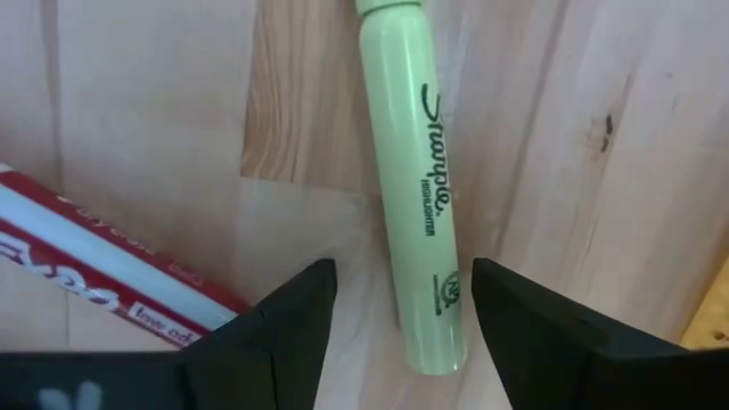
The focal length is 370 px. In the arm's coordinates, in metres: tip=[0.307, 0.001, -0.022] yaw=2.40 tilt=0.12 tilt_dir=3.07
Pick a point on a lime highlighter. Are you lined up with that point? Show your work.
Lime highlighter: at (410, 194)
Going straight down, the gripper lands at: (402, 268)
Offset right in the picture ~ -0.003 m
Offset up in the picture ~ 0.028 m
Picture right, in the arm's axes = (cos(yaw), sin(yaw)) = (cos(2.40), sin(2.40)) = (-0.737, 0.675)
Picture up, in the arm's axes = (-sin(yaw), cos(yaw)) = (-0.675, -0.737)
Move = offset right * picture right + offset up * picture up = -0.003 * (-0.737, 0.675) + 0.028 * (-0.675, -0.737) = (-0.017, -0.023) m
New position = tip + move = (0.307, 0.001) + (-0.017, -0.023) = (0.290, -0.022) m
Length of the move = sqrt((-0.017)**2 + (-0.023)**2) = 0.029 m
Lined up (within 0.02 m)? 0.029 >= 0.02, so no
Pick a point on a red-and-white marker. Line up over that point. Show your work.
Red-and-white marker: at (103, 268)
Going straight down, the gripper lands at: (402, 268)
Offset right in the picture ~ -0.069 m
Offset up in the picture ~ 0.014 m
Picture right, in the arm's axes = (cos(yaw), sin(yaw)) = (cos(2.40), sin(2.40)) = (-0.737, 0.675)
Picture up, in the arm's axes = (-sin(yaw), cos(yaw)) = (-0.675, -0.737)
Move = offset right * picture right + offset up * picture up = -0.069 * (-0.737, 0.675) + 0.014 * (-0.675, -0.737) = (0.041, -0.057) m
New position = tip + move = (0.307, 0.001) + (0.041, -0.057) = (0.348, -0.056) m
Length of the move = sqrt(0.041**2 + (-0.057)**2) = 0.070 m
Already lined up (within 0.02 m)? 0.070 >= 0.02, so no
